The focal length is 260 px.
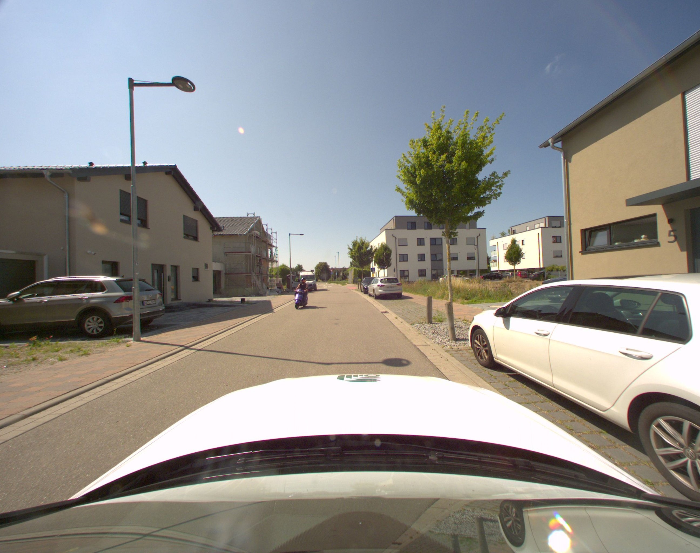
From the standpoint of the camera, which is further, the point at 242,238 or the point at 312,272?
the point at 312,272

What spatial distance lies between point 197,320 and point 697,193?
47.4 ft

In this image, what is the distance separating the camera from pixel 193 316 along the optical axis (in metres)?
10.8

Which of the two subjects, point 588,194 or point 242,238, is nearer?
point 588,194

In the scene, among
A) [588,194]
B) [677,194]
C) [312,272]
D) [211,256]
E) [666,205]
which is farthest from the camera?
[312,272]

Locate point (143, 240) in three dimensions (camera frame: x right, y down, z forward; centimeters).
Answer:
(-1012, -162, 1256)

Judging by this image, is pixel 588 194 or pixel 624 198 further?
pixel 588 194

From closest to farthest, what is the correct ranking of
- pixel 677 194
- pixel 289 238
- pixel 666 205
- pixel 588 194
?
pixel 677 194, pixel 666 205, pixel 588 194, pixel 289 238

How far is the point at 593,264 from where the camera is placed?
864 centimetres

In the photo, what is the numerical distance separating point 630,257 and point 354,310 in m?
9.54

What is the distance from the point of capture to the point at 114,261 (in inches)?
431

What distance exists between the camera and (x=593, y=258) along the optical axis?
28.4 ft

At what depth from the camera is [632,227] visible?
30.7 feet

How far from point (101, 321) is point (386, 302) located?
11.9 meters

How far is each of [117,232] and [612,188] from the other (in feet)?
59.7

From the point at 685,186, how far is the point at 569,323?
6.02m

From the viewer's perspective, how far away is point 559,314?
9.41 feet

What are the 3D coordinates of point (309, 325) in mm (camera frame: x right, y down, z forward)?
(-1473, 1629, 8580)

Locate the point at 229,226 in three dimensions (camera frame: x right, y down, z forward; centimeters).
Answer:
(-1318, -502, 2753)

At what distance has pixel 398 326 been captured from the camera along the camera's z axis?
26.9 feet

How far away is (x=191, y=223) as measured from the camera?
54.5ft

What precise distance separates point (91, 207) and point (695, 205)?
1844 centimetres

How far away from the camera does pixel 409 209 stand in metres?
7.85
